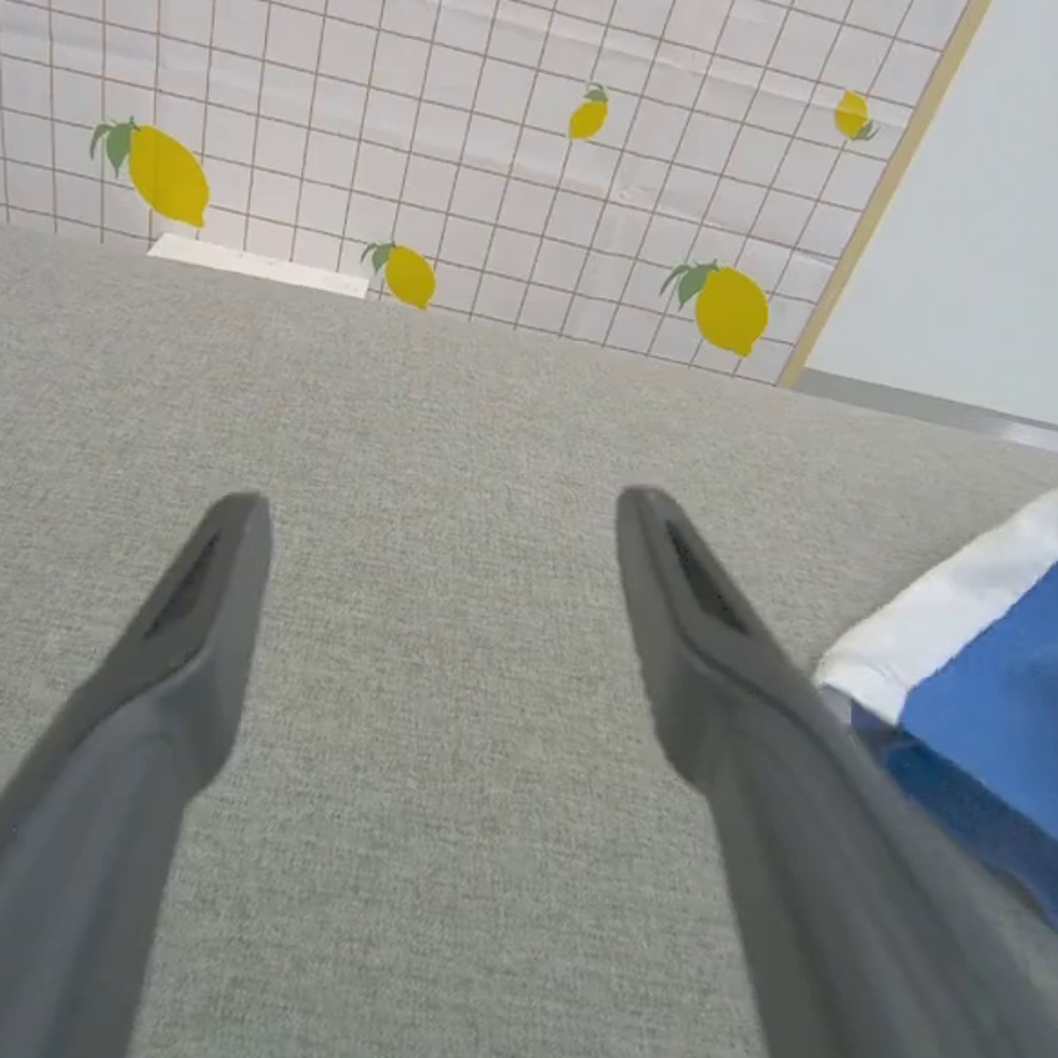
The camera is one hundred seventy-seven millimetres above the tabletop.
